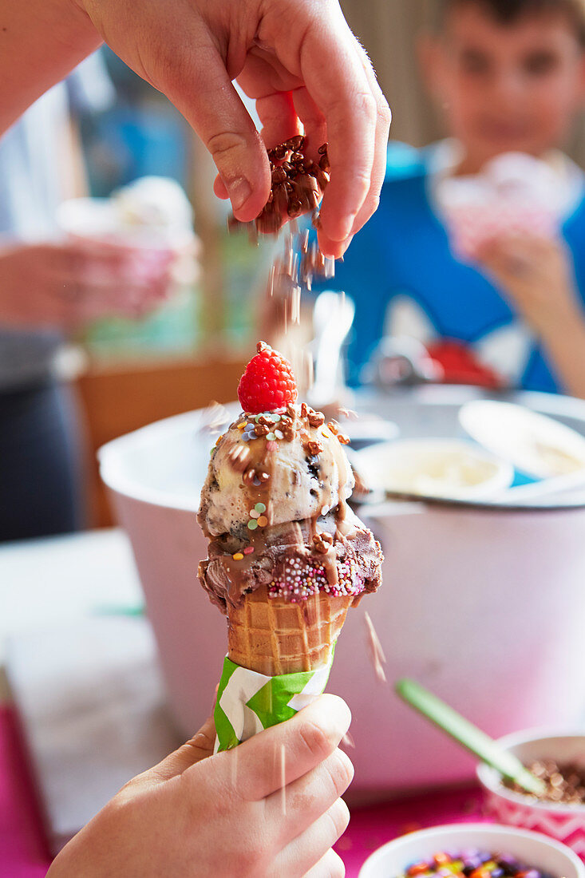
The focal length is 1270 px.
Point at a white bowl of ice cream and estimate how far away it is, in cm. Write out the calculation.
Location: (434, 468)
Endpoints: (357, 462), (513, 476)
Size in pixels = √((513 − 357)² + (476 − 462)²) = 157 px
Real size ≈ 9.0 cm
Depth = focal length × real size / size in pixels = 1270 × 9.0 / 157 = 72.8 cm
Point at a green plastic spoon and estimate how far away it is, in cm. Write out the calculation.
Location: (469, 735)
Endpoints: (397, 682), (543, 791)
Size in pixels = √((543 − 397)² + (791 − 682)²) = 182 px
Real size ≈ 8.8 cm
Depth = focal length × real size / size in pixels = 1270 × 8.8 / 182 = 61.4 cm
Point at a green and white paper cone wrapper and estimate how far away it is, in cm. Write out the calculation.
Location: (261, 700)
Endpoints: (215, 719), (330, 670)
Size in pixels = √((330 − 215)² + (719 − 670)²) = 125 px
Real size ≈ 4.7 cm
Depth = focal length × real size / size in pixels = 1270 × 4.7 / 125 = 47.8 cm
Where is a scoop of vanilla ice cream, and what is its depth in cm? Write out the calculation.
Location: (282, 484)
Endpoints: (202, 497), (348, 462)
Size in pixels = √((348 − 202)² + (497 − 462)²) = 150 px
Real size ≈ 5.5 cm
Depth = focal length × real size / size in pixels = 1270 × 5.5 / 150 = 46.6 cm
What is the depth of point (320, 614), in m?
0.474
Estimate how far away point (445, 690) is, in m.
0.635
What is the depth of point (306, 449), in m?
0.466
